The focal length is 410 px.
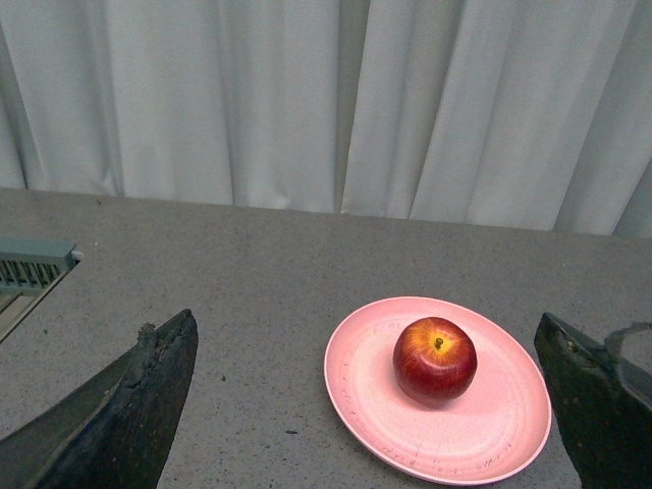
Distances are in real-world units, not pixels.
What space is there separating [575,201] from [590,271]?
15.7 centimetres

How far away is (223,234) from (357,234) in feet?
0.728

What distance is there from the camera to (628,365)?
0.080m

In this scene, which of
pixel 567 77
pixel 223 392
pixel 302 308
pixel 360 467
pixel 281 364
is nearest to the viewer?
pixel 360 467

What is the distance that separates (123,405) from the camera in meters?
0.068

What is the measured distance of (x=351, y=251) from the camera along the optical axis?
2.124 ft

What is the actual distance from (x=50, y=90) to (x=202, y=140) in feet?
0.831

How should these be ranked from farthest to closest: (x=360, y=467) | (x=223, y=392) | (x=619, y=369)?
(x=223, y=392)
(x=360, y=467)
(x=619, y=369)

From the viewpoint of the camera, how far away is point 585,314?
55.3 cm

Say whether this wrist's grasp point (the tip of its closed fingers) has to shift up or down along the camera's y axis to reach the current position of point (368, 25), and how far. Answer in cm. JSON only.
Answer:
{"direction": "up", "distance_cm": 33.5}

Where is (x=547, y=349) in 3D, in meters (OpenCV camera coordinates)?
(0.052, 0.023, 0.095)

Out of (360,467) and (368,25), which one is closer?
(360,467)

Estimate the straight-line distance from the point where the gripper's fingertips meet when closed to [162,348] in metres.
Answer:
0.048

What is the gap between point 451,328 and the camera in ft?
1.313

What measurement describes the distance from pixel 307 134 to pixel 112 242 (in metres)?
0.355

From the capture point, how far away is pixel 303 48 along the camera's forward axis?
0.603 meters

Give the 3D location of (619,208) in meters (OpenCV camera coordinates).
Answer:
(0.524, -0.075, 0.717)

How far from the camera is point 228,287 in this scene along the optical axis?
55.6 centimetres

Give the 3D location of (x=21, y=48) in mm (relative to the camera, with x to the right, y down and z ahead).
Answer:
(-467, -311, 621)

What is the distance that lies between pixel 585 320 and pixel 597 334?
0.027 meters

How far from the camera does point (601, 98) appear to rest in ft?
2.089

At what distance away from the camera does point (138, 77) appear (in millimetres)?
644

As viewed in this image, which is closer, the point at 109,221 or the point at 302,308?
the point at 302,308

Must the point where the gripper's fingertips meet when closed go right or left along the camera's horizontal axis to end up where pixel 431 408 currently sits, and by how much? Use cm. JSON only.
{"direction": "right", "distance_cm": 9.6}

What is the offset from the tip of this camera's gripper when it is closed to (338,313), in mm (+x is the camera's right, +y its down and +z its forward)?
(7, 62, 422)

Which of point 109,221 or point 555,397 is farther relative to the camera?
point 109,221

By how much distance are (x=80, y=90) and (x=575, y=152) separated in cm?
82.7
